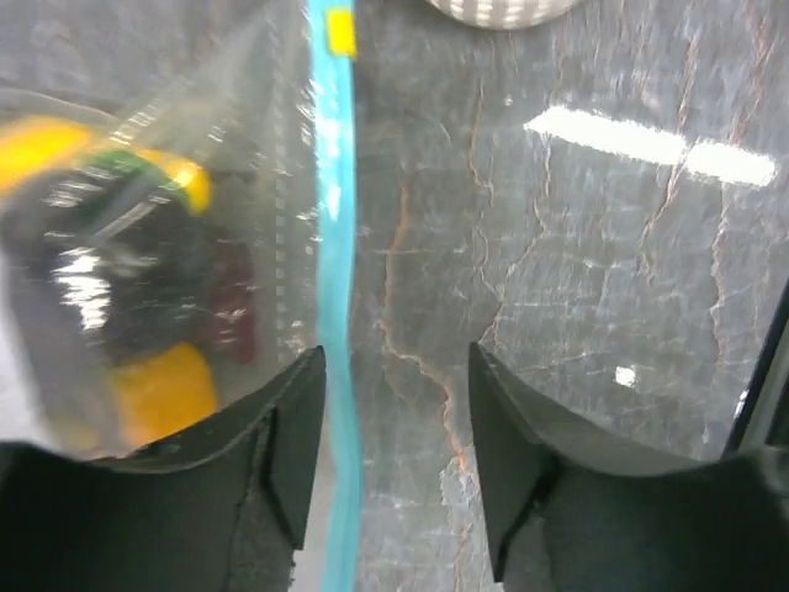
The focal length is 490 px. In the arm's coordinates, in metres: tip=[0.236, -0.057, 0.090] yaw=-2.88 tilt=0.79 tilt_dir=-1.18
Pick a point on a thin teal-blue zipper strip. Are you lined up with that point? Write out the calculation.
Thin teal-blue zipper strip: at (333, 74)
Where the gripper would land if it went straight down: (421, 317)
Offset right in the image ≈ -0.024 m
Offset up in the image ≈ 0.092 m
Image right, in the arm's axes = (cos(yaw), sin(yaw)) = (cos(-2.88), sin(-2.88)) = (-0.966, -0.259)
Image up, in the arm's axes = (-sin(yaw), cos(yaw)) = (0.259, -0.966)
Move = offset right × image right + offset up × image up = -0.024 × (-0.966, -0.259) + 0.092 × (0.259, -0.966) = (0.047, -0.083) m
Goal = tip + move = (0.236, -0.057) + (0.047, -0.083) = (0.283, -0.140) m
Distance to move = √(0.047² + (-0.083)²) = 0.095 m
Lined up (within 0.02 m)? 0.095 ≥ 0.02, so no
